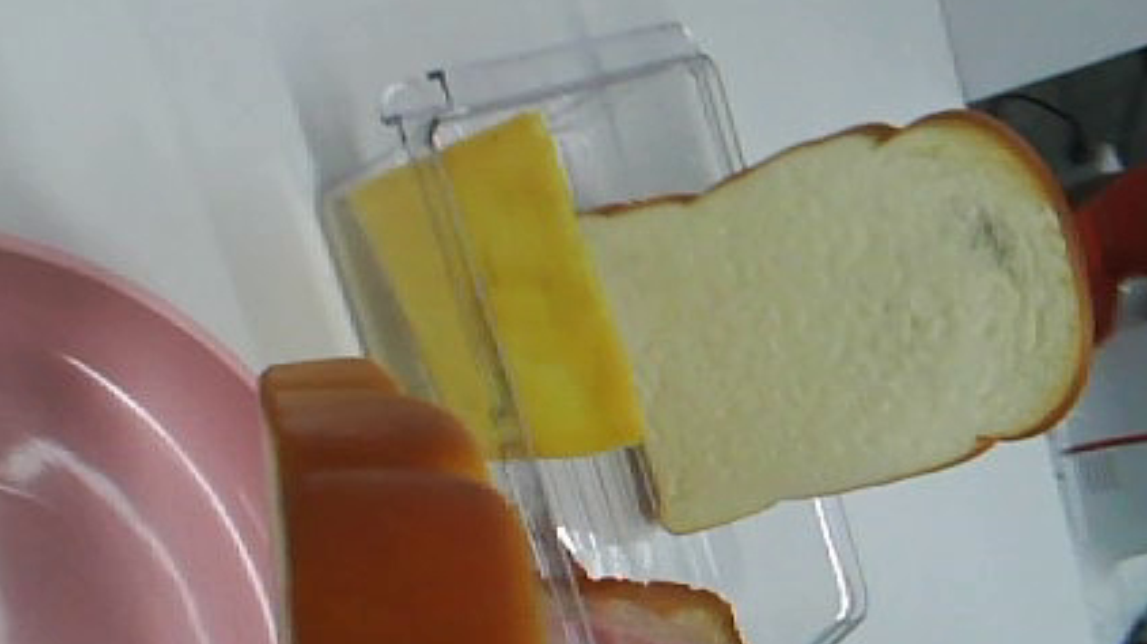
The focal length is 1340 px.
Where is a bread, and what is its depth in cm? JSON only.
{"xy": [854, 316], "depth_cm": 38.7}
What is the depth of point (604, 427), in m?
0.317
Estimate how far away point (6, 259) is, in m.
0.268
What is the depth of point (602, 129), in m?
0.426
